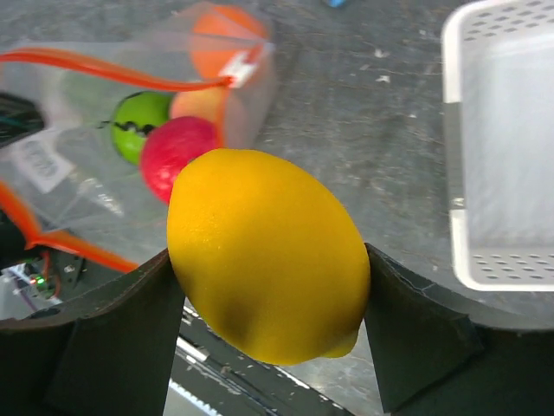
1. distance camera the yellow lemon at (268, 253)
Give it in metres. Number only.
0.11
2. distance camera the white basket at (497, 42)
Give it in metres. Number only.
0.29
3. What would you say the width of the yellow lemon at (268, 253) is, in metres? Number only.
0.07
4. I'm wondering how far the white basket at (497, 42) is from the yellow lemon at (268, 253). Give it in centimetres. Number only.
31
